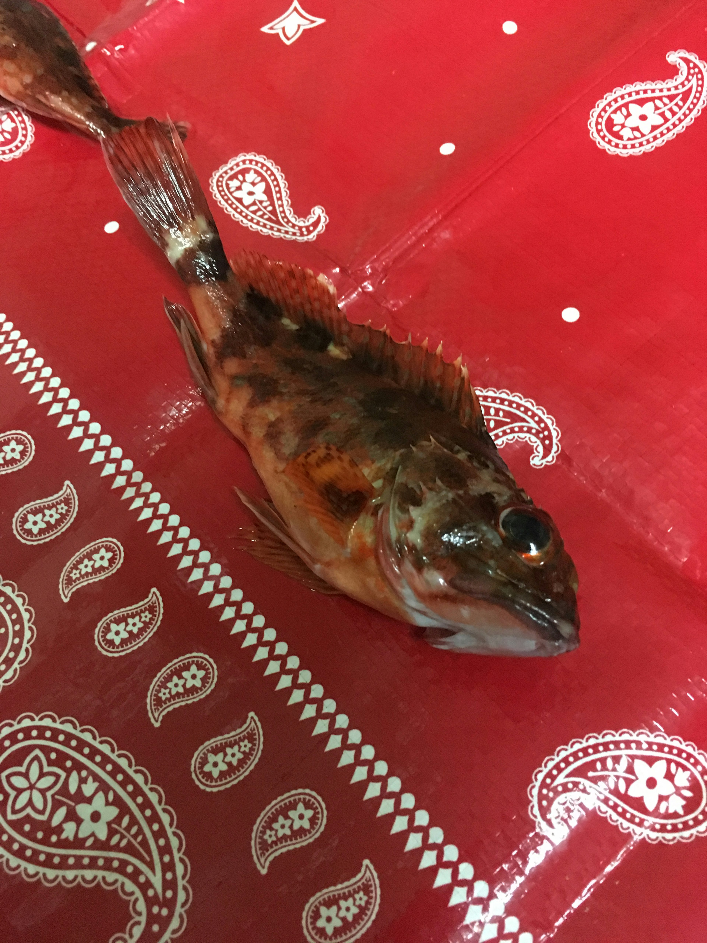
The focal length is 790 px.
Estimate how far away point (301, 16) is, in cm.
30.2
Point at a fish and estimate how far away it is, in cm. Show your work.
Position in the image: (352, 436)
Edge pixels: (103, 141), (540, 654)
Size in pixels = √((540 − 103)² + (654 − 141)²) = 674 px
True size ≈ 17.5 cm
Distance from the camera = focal length × true size ÷ size in pixels = 790 × 17.5 ÷ 674 = 20.5 cm
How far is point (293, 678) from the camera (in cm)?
21.1
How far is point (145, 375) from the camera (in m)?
0.25
